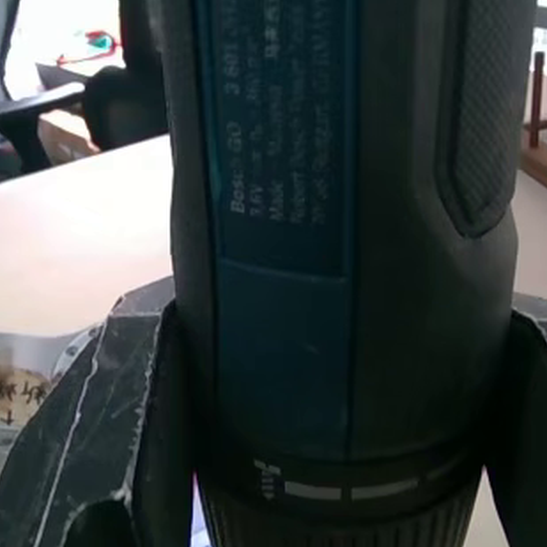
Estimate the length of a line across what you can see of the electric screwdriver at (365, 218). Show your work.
Actual size ≈ 3.3 cm
Endpoints: (172, 218), (510, 218)
Apparent size = 510 - 172 = 338 px
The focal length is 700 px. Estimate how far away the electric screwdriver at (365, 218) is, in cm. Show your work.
Distance = focal length × actual size / apparent size = 700 × 3.3 / 338 = 6.8 cm
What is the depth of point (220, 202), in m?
0.07
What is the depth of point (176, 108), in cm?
6.7
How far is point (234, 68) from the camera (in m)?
0.06
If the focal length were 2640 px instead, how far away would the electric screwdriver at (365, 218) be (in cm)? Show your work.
Distance = focal length × actual size / apparent size = 2640 × 3.3 / 338 = 25.8 cm
